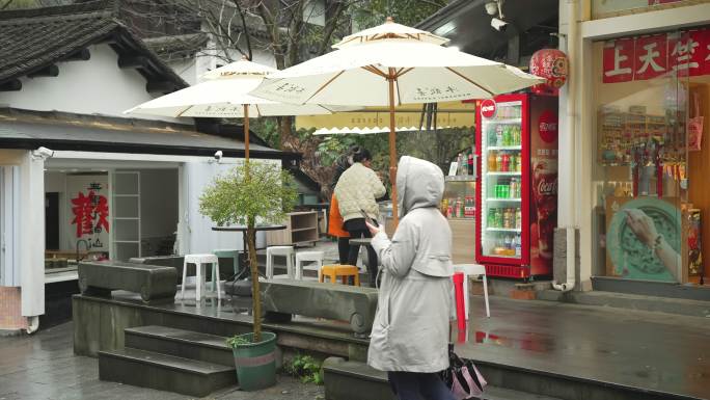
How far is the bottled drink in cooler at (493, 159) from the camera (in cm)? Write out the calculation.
Edges: (493, 150), (492, 171)
Actual size ≈ 26.6 cm
Size in pixels = √((493 − 492)² + (171 − 150)²) = 21 px
Focal length ≈ 830 px
Depth = focal length × actual size ÷ size in pixels = 830 × 26.6 ÷ 21 = 1051.3 cm
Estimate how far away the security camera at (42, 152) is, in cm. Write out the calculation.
Edges: (32, 151), (53, 155)
Actual size ≈ 28.7 cm
Size in pixels = √((53 − 32)² + (155 − 151)²) = 21 px
Depth = focal length × actual size ÷ size in pixels = 830 × 28.7 ÷ 21 = 1134.3 cm
